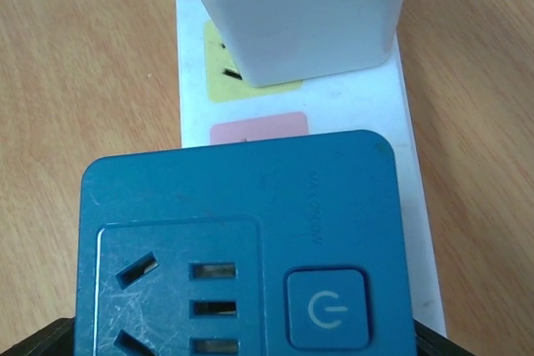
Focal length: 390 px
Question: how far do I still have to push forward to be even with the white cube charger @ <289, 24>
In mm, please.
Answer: 32 millimetres

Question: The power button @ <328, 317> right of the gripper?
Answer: yes

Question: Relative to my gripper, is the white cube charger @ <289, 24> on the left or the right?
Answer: right

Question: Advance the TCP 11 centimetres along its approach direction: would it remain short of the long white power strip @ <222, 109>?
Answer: no

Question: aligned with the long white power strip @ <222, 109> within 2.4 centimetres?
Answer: no

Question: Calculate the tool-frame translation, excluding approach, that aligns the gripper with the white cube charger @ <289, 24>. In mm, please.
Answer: right: 13 millimetres, then up: 70 millimetres

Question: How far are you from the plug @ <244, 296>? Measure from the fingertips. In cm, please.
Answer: 3 centimetres

